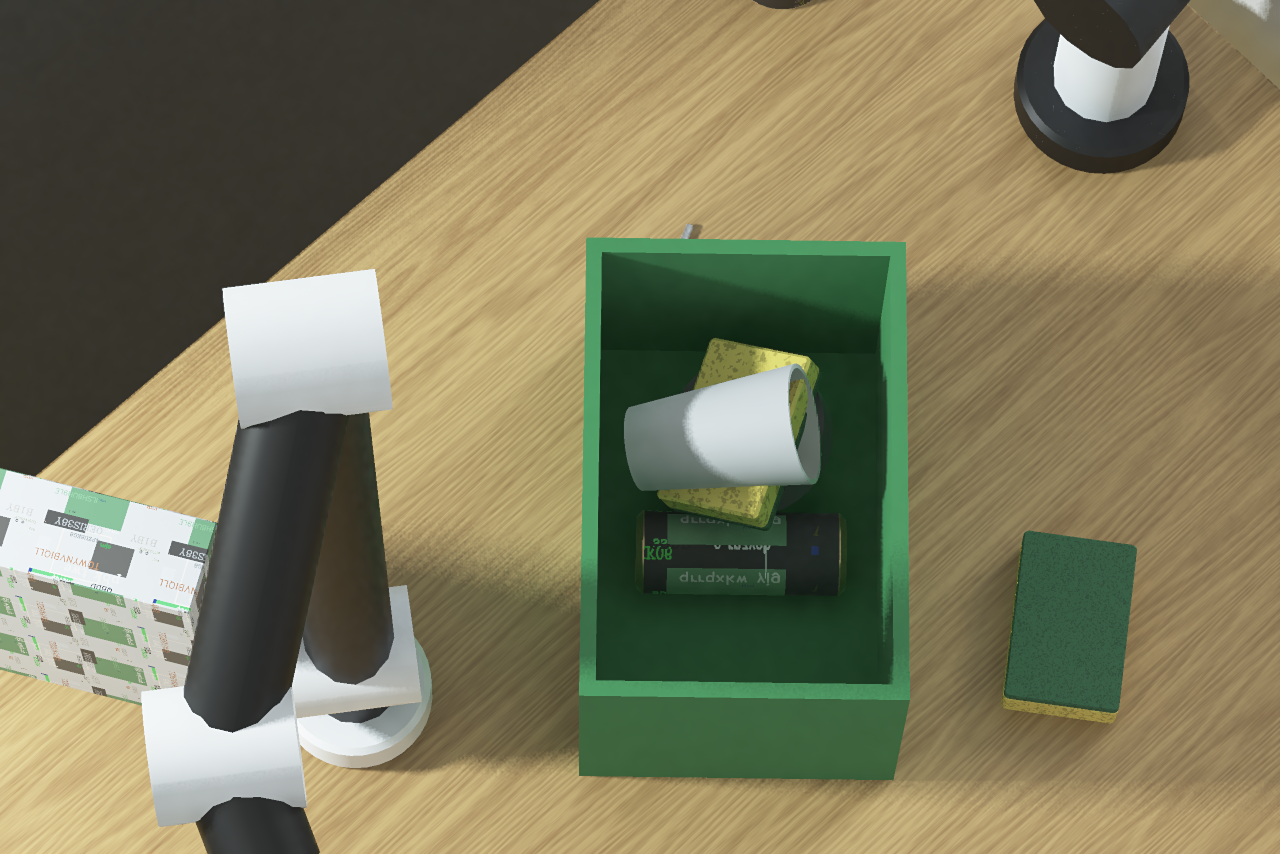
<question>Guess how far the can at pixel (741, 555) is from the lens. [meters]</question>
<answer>approx. 3.16 meters</answer>
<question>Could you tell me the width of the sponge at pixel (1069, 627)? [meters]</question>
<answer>approx. 0.07 meters</answer>
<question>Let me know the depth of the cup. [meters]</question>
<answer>approx. 3.09 meters</answer>
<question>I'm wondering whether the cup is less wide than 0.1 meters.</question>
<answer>yes</answer>
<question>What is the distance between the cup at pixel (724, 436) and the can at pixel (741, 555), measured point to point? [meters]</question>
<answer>approx. 0.10 meters</answer>
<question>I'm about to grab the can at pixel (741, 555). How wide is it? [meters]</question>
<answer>approx. 0.04 meters</answer>
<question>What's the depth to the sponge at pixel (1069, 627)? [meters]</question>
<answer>approx. 3.17 meters</answer>
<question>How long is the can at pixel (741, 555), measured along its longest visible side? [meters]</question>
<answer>approx. 0.13 meters</answer>
